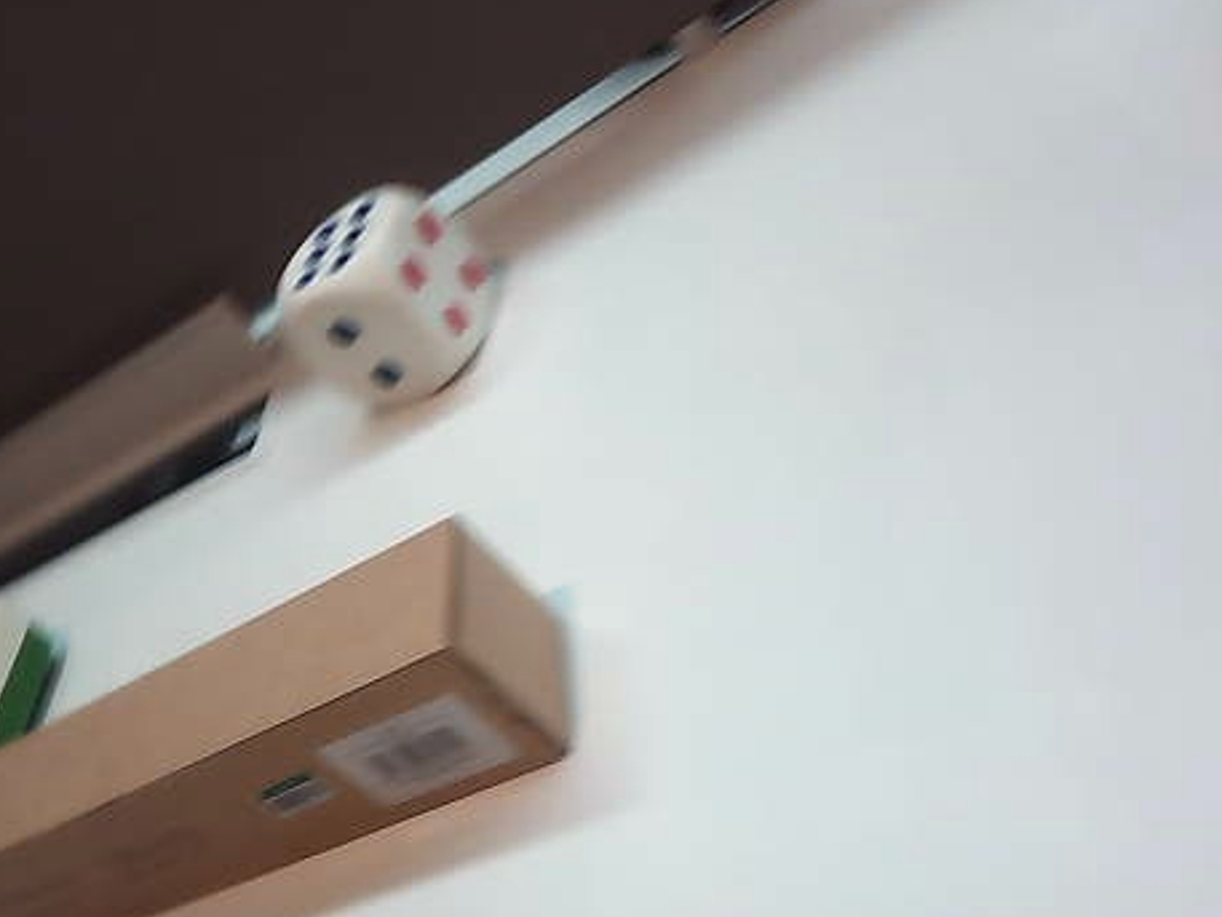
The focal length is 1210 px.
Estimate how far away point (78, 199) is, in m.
0.741
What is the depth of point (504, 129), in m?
0.699
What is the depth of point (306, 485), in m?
0.653
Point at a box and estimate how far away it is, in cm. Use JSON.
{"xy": [405, 685], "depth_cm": 39.1}
